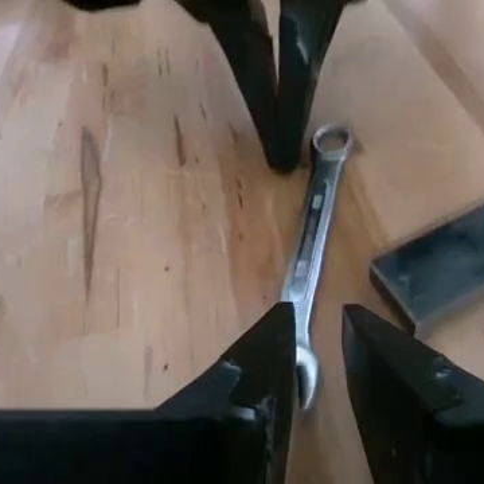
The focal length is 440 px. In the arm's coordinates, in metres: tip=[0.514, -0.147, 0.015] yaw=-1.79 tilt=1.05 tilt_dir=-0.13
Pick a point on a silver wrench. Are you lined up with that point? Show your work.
Silver wrench: at (313, 242)
Where the gripper would land, going straight down: (331, 354)
Gap right in the picture ≈ -0.004 m
Gap up in the picture ≈ 0.039 m
Picture right, in the arm's axes = (cos(yaw), sin(yaw)) = (cos(-1.79), sin(-1.79)) = (-0.217, -0.976)
Picture up, in the arm's axes = (-sin(yaw), cos(yaw)) = (0.976, -0.217)
Move = gap right · picture right + gap up · picture up = -0.004 · (-0.217, -0.976) + 0.039 · (0.976, -0.217) = (0.039, -0.005) m
Goal = tip + move = (0.514, -0.147) + (0.039, -0.005) = (0.553, -0.152) m
Distance to move = √(0.039² + (-0.005)²) = 0.039 m
Lined up (within 0.02 m)? 0.039 ≥ 0.02, so no
